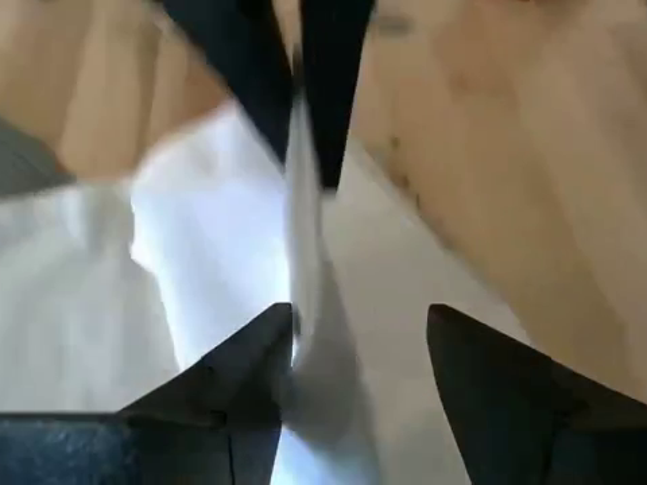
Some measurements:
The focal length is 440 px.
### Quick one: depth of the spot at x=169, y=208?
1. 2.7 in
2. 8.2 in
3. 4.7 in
2

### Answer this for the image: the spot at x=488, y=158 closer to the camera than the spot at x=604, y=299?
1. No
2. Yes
1

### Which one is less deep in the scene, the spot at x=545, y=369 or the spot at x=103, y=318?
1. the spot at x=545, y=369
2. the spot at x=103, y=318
1

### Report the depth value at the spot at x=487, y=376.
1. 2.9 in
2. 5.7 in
1

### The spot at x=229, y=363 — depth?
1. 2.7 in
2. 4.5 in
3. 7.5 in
1

